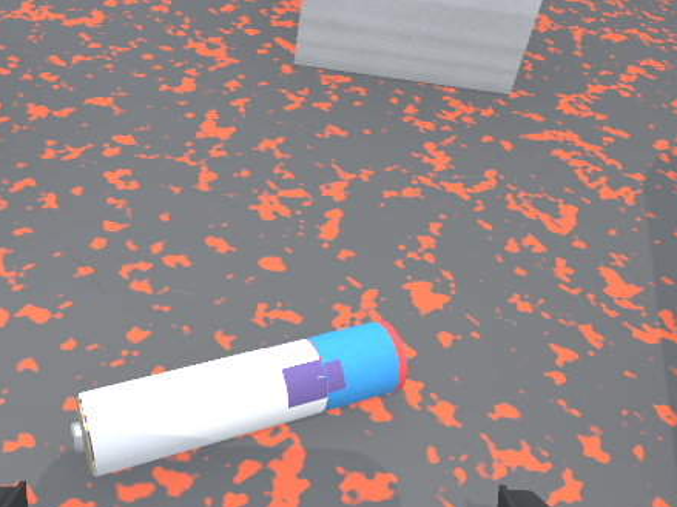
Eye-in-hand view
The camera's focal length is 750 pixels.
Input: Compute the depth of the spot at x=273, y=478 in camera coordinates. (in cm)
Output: It's 9.8 centimetres away.
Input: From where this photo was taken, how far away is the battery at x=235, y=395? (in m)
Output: The battery at x=235, y=395 sits about 0.095 metres away.
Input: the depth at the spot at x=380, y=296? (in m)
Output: About 0.127 metres.
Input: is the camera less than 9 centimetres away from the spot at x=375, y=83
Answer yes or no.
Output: no
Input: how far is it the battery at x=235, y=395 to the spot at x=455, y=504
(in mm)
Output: Approximately 33 millimetres.
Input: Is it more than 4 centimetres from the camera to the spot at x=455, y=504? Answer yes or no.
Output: yes
